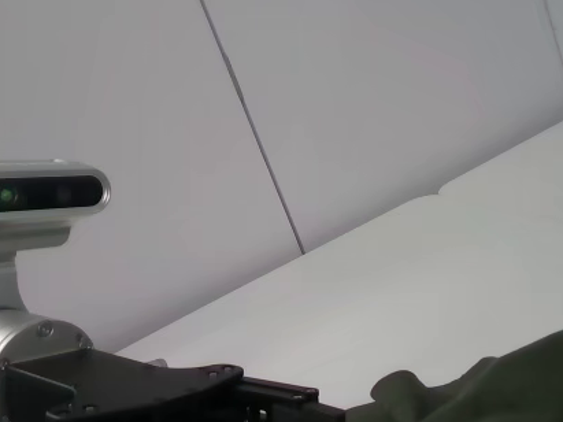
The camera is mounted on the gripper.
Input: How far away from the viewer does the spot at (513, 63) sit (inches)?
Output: 38.6 inches
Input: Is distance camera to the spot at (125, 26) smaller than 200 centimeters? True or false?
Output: True
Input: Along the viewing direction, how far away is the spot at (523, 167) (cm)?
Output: 89.3 centimeters
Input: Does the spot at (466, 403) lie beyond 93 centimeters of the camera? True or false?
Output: False
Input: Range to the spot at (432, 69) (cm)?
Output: 94.6 centimeters
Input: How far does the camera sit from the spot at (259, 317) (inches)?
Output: 31.2 inches
